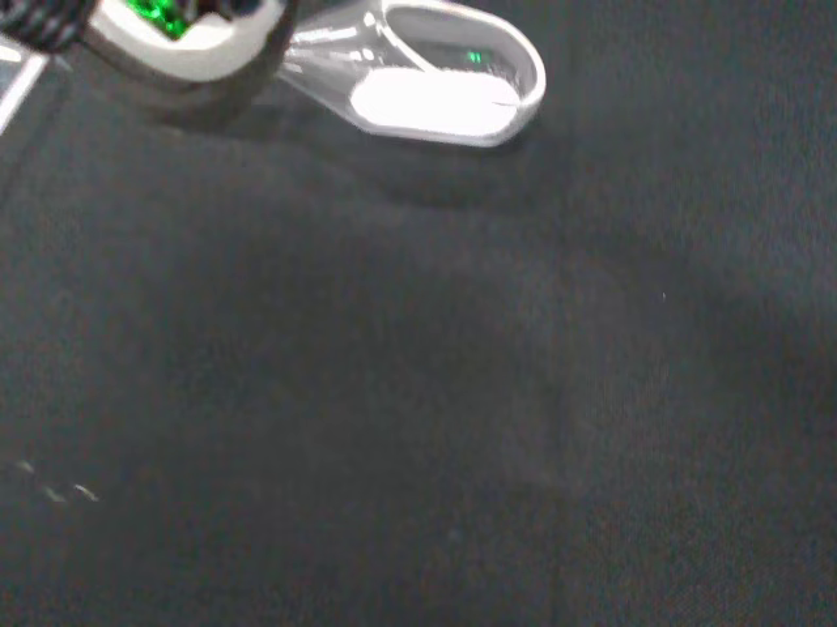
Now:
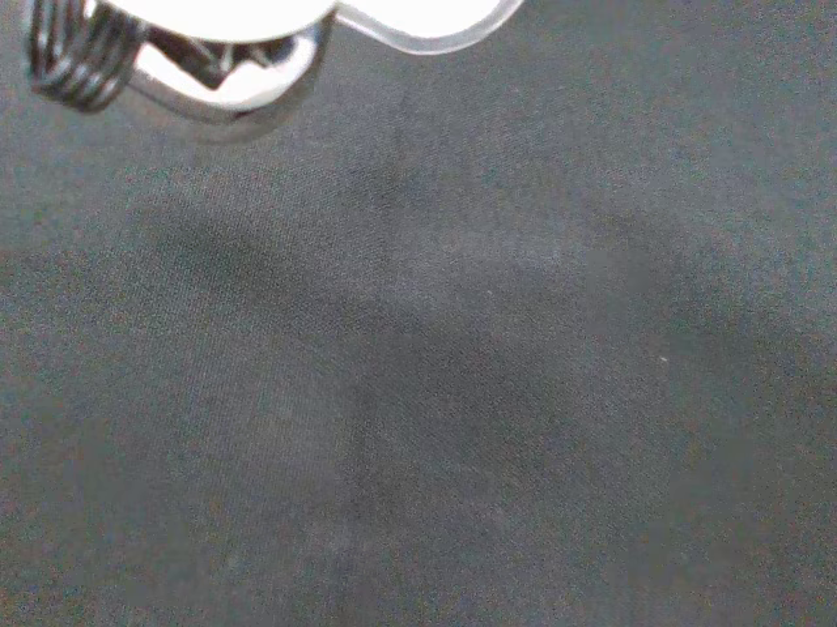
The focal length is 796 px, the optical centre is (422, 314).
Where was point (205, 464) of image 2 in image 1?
[423, 447]
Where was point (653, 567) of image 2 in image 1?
out of view
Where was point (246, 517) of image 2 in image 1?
[463, 494]
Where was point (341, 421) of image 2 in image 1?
[540, 409]
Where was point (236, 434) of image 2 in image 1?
[446, 421]
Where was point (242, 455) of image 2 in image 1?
[454, 439]
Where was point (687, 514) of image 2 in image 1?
out of view
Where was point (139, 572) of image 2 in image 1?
[374, 541]
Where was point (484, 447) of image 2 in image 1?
[678, 433]
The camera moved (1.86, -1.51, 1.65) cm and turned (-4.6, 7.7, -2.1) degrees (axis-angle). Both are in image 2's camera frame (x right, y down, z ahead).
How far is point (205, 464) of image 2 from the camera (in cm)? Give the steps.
In image 1: (423, 447)
Lens distortion: small
Corrected for the turn = (423, 447) rotated by (4.6, -7.7, 2.1) degrees = (312, 381)
Shift in x = 312 − 205 = 107 px
Pixels from centre = 312 − 422 = -110 px
Depth = (focal length × move right − pixels from centre × move ahead) / shift = (796 × 1.86 − (-110) × 1.65) / 107 = (1480.56 − (-181.5)) / 107 = 1662.06 / 107 = 15.5 cm
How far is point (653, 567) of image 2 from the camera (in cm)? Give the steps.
In image 1: out of view, so can't triangulate
Depth ≈ 16.7 cm
